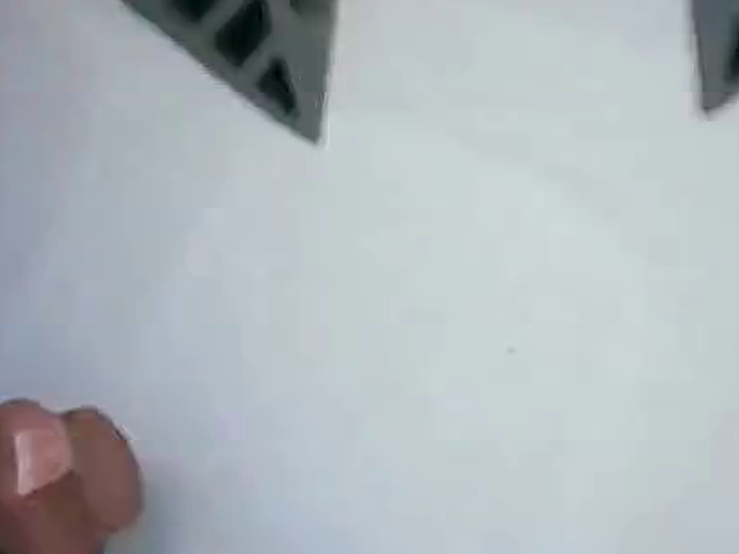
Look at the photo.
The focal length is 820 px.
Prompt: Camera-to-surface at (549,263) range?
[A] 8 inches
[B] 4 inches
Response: A

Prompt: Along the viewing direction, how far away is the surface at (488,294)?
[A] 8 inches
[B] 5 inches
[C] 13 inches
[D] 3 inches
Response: A

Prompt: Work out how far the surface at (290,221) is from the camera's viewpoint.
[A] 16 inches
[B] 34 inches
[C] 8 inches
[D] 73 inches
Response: C

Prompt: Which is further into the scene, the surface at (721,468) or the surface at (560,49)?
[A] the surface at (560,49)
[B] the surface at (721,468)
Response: B

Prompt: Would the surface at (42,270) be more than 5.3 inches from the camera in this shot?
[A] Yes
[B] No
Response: A

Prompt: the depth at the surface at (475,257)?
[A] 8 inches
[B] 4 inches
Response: A

